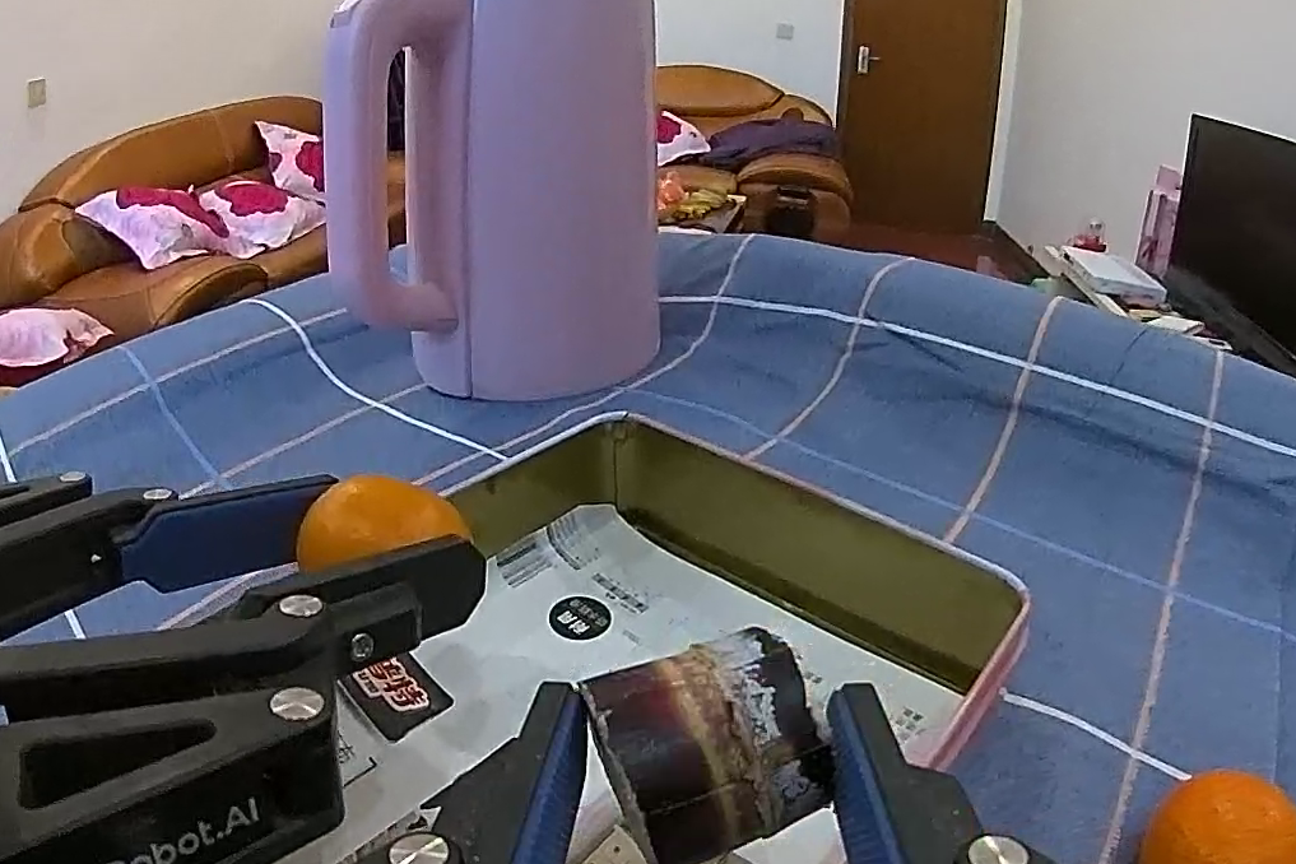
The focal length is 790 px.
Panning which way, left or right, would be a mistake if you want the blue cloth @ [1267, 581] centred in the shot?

left

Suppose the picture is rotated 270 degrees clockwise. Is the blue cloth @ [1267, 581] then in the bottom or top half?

top

